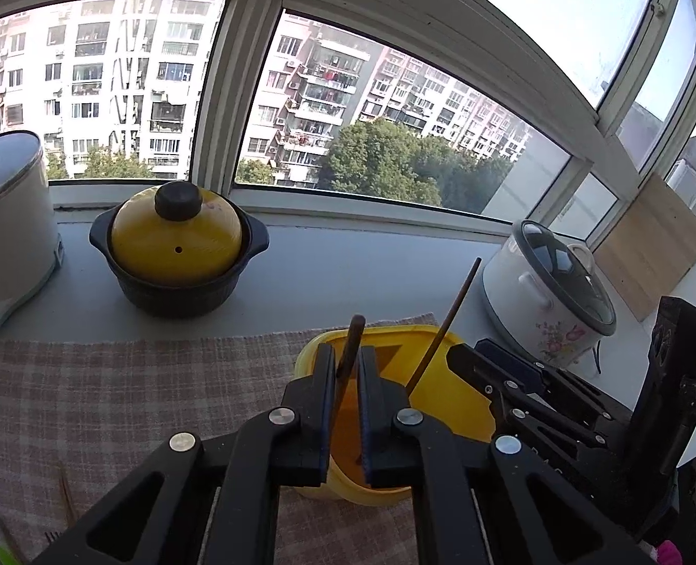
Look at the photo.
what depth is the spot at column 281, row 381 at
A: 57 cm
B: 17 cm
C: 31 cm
C

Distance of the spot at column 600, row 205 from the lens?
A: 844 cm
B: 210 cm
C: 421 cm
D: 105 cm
D

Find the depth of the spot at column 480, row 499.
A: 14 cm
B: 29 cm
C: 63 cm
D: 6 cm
D

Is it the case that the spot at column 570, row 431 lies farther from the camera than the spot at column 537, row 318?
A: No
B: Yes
A

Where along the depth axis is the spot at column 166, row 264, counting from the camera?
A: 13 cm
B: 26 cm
B

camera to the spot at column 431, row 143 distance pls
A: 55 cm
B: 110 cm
A

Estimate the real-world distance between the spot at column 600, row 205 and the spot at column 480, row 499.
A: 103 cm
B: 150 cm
B

